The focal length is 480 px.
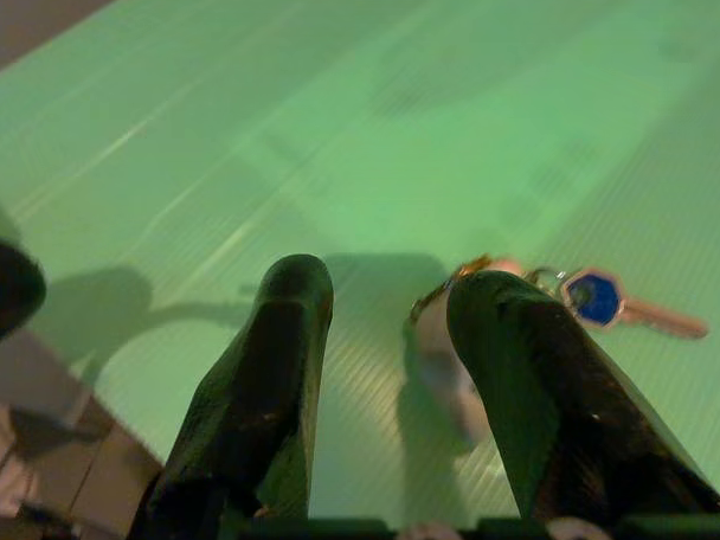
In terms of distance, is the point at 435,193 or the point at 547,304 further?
the point at 435,193

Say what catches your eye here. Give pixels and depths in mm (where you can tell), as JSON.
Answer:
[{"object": "keys", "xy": [598, 297], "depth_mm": 178}, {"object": "pale fob", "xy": [444, 371]}]

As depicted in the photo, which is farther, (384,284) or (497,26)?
(497,26)

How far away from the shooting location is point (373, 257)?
18.6 centimetres

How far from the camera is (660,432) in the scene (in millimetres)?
62

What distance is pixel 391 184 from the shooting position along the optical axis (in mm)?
205

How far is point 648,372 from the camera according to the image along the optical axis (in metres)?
0.165

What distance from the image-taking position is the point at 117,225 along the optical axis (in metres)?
0.191

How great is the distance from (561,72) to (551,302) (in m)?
0.209

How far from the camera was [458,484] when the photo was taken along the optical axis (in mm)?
148

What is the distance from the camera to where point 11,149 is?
21.3 centimetres

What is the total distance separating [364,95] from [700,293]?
0.166m

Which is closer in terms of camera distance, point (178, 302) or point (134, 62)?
point (178, 302)

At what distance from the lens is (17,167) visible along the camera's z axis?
0.680ft

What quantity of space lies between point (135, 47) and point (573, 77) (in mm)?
229

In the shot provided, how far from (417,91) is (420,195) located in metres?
0.065

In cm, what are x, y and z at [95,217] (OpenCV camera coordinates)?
(-10.8, -2.1, 19.3)

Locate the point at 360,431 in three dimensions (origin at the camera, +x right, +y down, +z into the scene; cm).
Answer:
(0.0, 5.2, 15.4)
